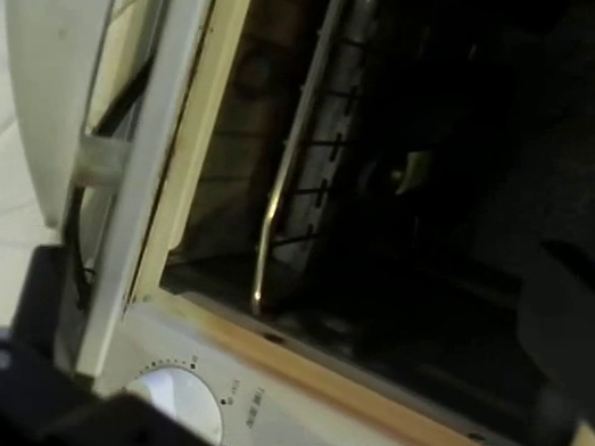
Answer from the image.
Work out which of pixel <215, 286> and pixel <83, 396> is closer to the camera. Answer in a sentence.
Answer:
Comparing pixel <215, 286> with pixel <83, 396>, the nearer to the camera is pixel <83, 396>.
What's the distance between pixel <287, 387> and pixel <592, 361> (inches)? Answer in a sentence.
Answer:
The distance of pixel <287, 387> from pixel <592, 361> is about 6.5 inches.
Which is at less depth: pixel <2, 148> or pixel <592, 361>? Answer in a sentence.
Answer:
The nearer to the camera, of pixel <2, 148> and pixel <592, 361>, is pixel <592, 361>.
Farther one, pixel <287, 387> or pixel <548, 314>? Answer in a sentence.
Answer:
Comparing pixel <287, 387> with pixel <548, 314>, the object at greater depth is pixel <287, 387>.
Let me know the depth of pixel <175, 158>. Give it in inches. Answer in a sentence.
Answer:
The distance between the lens and pixel <175, 158> is 12.3 inches.
